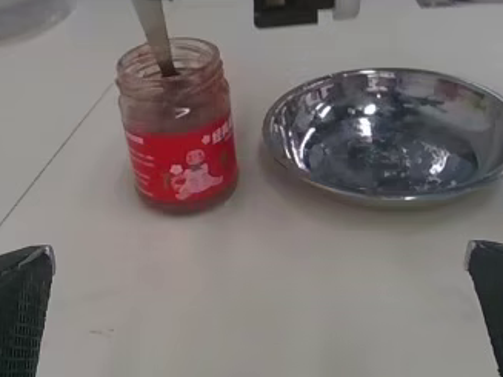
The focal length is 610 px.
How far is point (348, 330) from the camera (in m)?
0.25
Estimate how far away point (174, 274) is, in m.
0.29
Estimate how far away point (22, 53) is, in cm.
53.5
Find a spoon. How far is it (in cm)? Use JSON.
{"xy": [156, 33], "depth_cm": 28.7}
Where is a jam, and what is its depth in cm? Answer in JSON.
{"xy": [176, 126], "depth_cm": 29.1}
